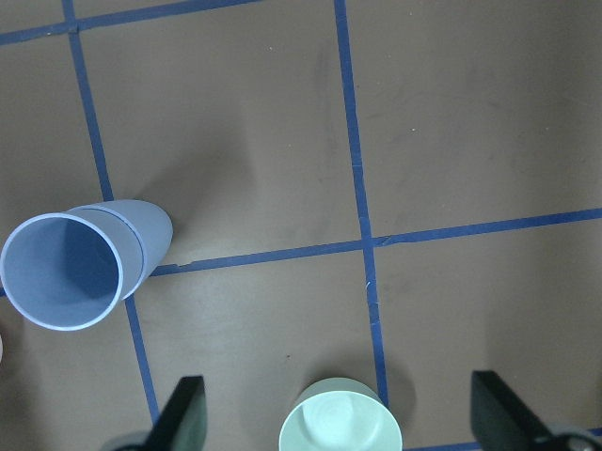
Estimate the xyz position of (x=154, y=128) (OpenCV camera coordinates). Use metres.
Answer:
(-0.143, -0.089, 0.409)

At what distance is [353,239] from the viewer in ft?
1.395

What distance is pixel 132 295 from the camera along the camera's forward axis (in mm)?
443

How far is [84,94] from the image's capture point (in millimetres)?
404

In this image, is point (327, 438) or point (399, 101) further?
point (327, 438)

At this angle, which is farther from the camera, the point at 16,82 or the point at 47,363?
the point at 47,363

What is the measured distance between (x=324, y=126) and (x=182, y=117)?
0.436ft

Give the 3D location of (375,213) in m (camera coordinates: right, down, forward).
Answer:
(0.067, -0.009, 0.420)

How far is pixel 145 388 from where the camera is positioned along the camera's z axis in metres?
0.463

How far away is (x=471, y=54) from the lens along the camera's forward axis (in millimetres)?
389

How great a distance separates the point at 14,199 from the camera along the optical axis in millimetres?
426

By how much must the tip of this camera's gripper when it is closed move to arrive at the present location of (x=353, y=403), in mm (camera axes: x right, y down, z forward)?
(38, 131, 299)

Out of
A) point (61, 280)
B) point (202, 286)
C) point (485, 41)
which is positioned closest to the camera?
point (61, 280)

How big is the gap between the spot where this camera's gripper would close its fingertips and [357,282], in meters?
0.277

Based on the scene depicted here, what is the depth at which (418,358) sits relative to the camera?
44.9cm

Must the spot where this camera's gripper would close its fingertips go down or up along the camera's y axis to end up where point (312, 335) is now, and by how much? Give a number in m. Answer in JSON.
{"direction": "down", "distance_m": 0.056}

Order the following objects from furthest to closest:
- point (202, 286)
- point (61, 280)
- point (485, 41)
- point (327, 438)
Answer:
point (327, 438), point (202, 286), point (485, 41), point (61, 280)

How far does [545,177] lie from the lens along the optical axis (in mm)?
409

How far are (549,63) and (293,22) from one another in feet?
0.762

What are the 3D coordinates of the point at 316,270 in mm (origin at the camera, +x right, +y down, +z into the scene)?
(10, 47, 432)

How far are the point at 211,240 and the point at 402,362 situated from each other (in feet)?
0.762

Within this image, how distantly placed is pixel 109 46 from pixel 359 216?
27.9 centimetres

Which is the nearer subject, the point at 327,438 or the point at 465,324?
the point at 465,324

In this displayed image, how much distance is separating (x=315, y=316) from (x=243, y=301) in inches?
2.96

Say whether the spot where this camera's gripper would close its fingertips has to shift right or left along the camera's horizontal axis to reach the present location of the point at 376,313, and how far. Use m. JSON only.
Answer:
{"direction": "right", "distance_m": 0.060}

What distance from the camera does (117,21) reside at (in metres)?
0.390

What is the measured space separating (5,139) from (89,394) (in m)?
0.276
